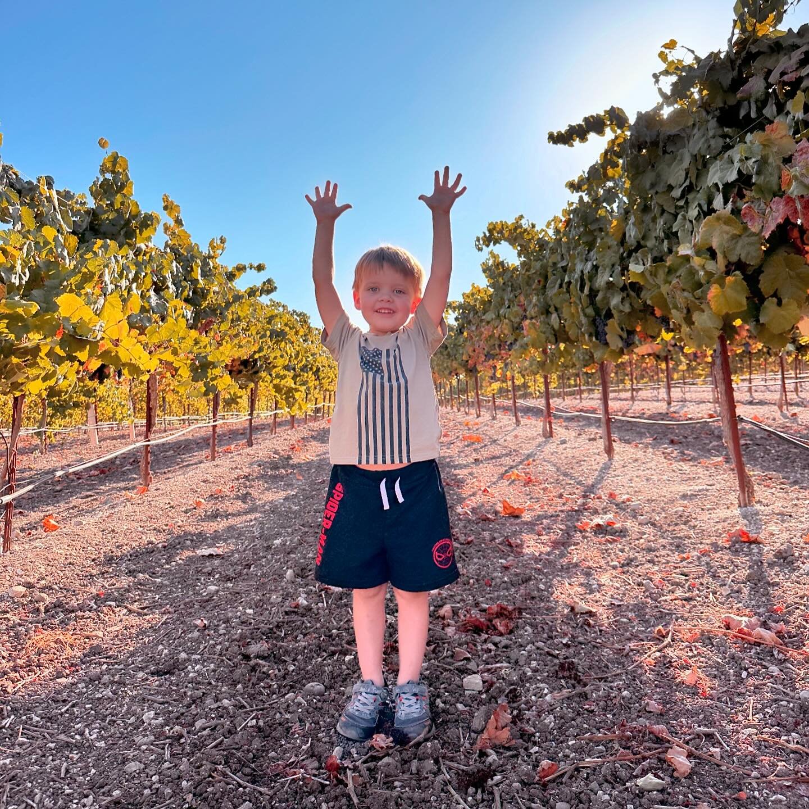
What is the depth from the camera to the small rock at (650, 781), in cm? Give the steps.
Opposite edges: (635, 782), (665, 782)
Real span parallel to the image plane ≈ 9.9 cm
Span in the image = 665 − 635 = 30 px
Focal length ≈ 500 px
Depth = focal length × real span ÷ span in the image = 500 × 9.9 ÷ 30 = 165.0 cm
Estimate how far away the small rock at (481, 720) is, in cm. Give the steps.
Opposite edges: (489, 705), (474, 732)
Real span parallel to the image plane ≈ 12.5 cm
Span in the image = √((489 − 474)² + (732 − 705)²) = 31 px
Depth = focal length × real span ÷ span in the image = 500 × 12.5 ÷ 31 = 201.6 cm
